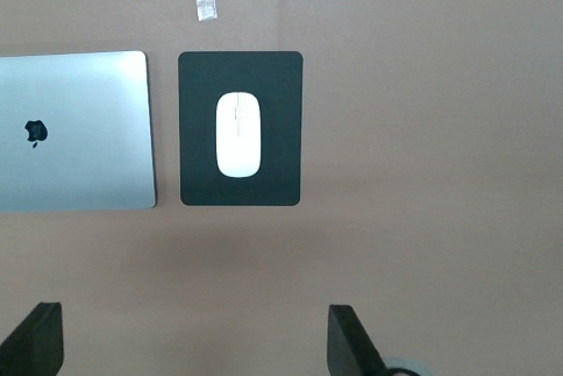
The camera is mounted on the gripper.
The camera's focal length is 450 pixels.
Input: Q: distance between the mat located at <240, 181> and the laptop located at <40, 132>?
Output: 27.8 cm
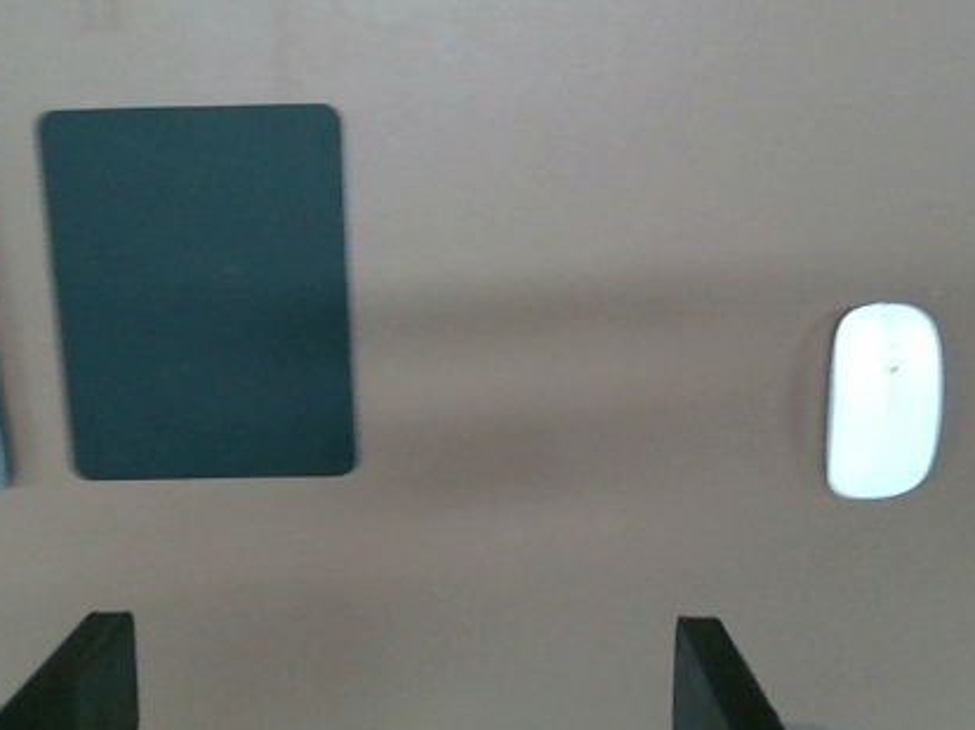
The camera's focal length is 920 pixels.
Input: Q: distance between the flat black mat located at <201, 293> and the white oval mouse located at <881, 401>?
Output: 37.8 cm
